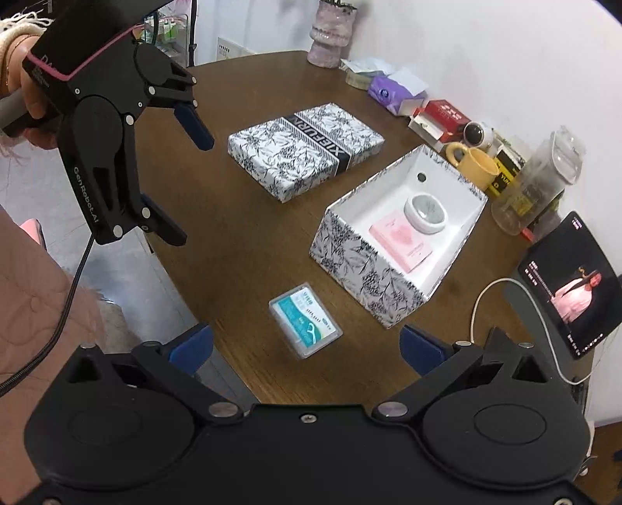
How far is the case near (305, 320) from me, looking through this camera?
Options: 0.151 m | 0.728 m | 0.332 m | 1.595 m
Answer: 0.332 m
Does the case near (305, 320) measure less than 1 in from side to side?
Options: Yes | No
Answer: No
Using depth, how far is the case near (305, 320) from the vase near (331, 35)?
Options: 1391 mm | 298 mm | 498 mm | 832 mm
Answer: 832 mm
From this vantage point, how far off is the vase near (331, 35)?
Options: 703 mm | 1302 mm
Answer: 703 mm
